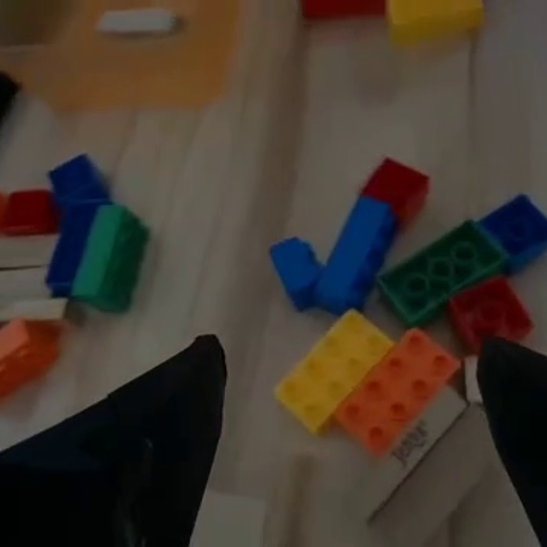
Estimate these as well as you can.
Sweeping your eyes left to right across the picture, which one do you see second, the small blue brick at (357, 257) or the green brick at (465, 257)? the green brick
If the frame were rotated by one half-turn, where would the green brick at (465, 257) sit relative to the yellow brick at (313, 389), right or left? left
